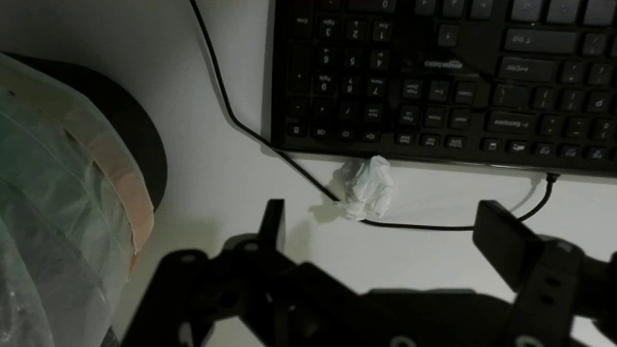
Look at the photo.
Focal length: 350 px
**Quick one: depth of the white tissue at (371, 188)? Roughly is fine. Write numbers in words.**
eleven inches

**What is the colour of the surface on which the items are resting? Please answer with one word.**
White

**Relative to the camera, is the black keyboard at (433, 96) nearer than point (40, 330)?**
no

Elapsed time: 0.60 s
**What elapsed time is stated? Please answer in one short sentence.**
The stated elapsed time is 0.60 s.

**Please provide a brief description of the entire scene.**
A black keyboard, appearing upside down, lies at the upper right of a white surface, with a black cable running below it and up to the left. A crumpled white tissue rests near the cable, and a rounded dark container with a translucent plastic liner is at the left edge. The dark jaws of a gripper are visible along the bottom.

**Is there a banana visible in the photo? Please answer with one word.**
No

